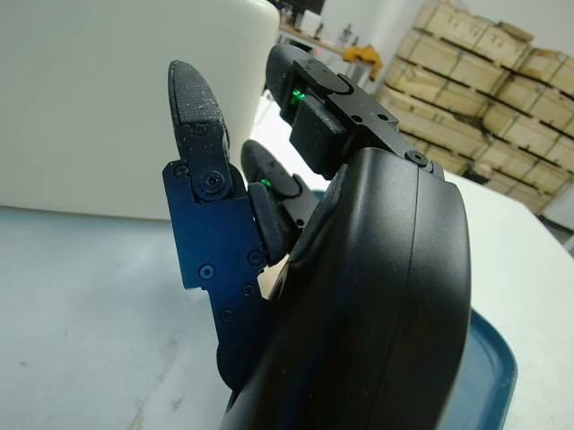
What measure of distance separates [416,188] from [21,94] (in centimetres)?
19.8

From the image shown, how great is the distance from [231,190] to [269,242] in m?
0.02

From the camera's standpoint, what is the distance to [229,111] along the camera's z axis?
0.17 meters

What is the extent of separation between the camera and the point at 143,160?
0.598 ft

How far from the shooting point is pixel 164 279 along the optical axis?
187mm

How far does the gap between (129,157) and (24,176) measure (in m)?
0.07

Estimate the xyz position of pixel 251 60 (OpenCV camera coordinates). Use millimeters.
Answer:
(-15, -88, 159)

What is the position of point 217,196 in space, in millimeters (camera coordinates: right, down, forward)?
(-17, -4, 76)

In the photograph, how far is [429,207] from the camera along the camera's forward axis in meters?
0.07

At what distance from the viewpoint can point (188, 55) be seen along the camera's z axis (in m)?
0.15

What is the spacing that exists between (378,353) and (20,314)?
0.618 feet

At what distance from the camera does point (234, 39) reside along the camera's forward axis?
14.8cm

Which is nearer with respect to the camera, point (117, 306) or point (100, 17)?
point (100, 17)

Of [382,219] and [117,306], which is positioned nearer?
[382,219]

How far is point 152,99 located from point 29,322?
0.14m

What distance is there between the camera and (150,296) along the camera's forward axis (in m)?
0.17

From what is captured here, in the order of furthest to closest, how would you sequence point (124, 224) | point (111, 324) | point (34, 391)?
point (124, 224), point (111, 324), point (34, 391)

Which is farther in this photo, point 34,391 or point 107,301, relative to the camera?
point 107,301

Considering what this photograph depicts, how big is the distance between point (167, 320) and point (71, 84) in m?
0.15

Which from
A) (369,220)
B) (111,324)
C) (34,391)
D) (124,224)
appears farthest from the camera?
(124,224)

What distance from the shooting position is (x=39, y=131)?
0.16 metres

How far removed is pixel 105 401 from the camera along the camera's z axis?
13.0 centimetres

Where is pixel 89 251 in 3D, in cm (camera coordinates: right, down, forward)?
(-12.9, 2.8, 18.5)
